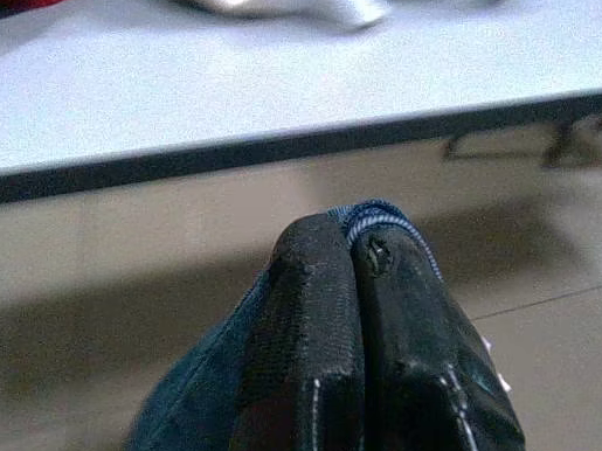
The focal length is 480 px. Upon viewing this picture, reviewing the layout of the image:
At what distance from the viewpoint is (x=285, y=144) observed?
0.640ft

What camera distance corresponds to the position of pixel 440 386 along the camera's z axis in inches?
2.20

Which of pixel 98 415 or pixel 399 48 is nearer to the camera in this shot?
pixel 399 48

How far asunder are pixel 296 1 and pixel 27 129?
15.8 cm

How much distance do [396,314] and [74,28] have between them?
0.830 feet

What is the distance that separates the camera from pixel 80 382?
2.912 feet

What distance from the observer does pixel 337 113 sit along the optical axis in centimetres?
20.1

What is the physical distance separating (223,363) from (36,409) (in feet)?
3.110

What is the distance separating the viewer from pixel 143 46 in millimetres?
236

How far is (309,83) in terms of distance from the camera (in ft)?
0.718

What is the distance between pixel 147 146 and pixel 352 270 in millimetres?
131

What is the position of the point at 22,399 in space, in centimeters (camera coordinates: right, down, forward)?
(-50.0, 31.2, 87.4)

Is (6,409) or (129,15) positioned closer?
(129,15)

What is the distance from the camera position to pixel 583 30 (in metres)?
0.280

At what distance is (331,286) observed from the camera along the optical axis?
6.8cm

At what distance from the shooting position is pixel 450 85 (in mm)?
222

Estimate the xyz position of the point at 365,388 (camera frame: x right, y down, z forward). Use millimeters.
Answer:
(8, 21, 61)

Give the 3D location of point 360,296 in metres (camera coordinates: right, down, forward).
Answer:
(0.009, 0.011, 0.071)

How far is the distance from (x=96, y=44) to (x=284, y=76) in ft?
0.321

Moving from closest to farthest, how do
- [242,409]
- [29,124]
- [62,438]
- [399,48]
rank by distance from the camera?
1. [242,409]
2. [29,124]
3. [399,48]
4. [62,438]

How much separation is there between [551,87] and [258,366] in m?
0.224

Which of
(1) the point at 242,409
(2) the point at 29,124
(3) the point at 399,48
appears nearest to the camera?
(1) the point at 242,409

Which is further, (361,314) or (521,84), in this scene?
(521,84)
